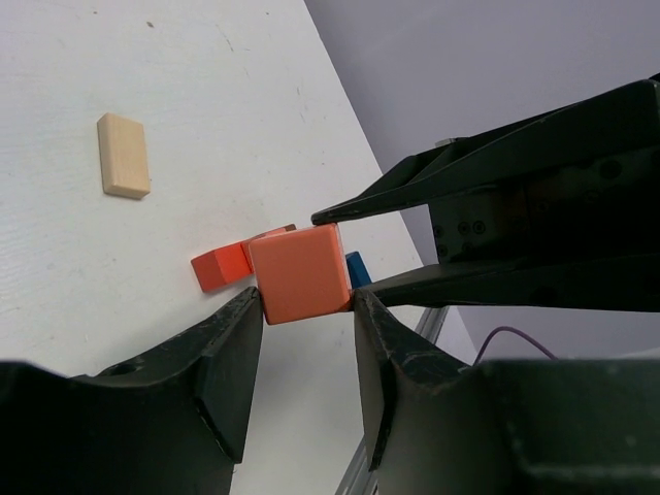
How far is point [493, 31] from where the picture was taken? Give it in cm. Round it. About 64 centimetres
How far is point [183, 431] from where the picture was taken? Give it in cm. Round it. About 6 centimetres
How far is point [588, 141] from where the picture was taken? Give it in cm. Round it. About 14 centimetres
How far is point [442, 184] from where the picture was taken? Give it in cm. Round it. About 15 centimetres
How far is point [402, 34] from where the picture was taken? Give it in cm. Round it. About 70 centimetres
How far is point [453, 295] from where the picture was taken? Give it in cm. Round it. About 15 centimetres
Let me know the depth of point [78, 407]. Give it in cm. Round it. About 4 centimetres
